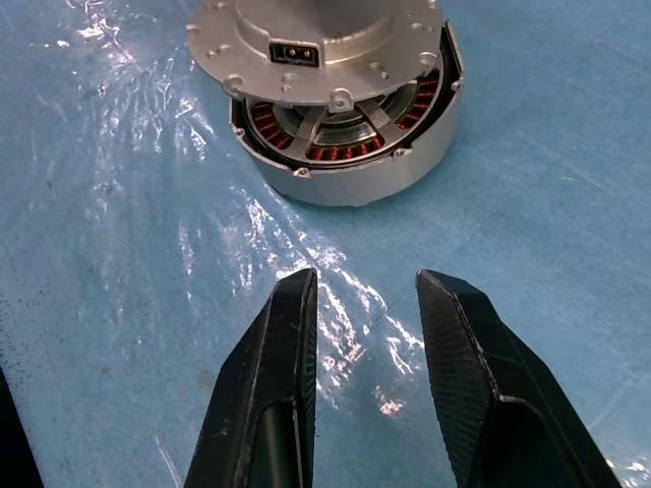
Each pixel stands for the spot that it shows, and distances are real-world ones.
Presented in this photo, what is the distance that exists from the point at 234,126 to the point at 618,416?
0.157 m

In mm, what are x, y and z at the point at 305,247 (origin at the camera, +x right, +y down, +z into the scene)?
(-6, 1, 160)

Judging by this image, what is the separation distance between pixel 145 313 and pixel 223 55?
10.1 centimetres

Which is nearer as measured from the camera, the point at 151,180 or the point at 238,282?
the point at 238,282

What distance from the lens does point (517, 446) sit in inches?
2.40

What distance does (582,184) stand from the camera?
0.150m

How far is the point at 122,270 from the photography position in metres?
0.169

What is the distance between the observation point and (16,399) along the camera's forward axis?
154 mm

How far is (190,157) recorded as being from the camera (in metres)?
0.188

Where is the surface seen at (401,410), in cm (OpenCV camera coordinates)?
(2.6, 5.4, 13.0)

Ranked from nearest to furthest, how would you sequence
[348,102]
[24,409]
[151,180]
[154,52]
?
[348,102] < [24,409] < [151,180] < [154,52]

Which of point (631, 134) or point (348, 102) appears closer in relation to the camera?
point (348, 102)

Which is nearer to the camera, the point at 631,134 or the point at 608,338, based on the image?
the point at 608,338

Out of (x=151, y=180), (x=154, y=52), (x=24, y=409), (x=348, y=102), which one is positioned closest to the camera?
(x=348, y=102)

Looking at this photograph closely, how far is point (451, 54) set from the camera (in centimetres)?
14.1

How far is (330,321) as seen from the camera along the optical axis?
0.147 m

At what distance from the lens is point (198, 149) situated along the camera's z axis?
0.621 feet

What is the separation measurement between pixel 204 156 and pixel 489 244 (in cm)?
13.0

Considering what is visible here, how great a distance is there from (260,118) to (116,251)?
3.43 inches

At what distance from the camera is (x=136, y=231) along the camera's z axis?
0.578ft

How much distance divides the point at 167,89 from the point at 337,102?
0.428 feet

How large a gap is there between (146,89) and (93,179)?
5.8 centimetres

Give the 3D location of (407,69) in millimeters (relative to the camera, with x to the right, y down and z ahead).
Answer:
(27, -54, 123)
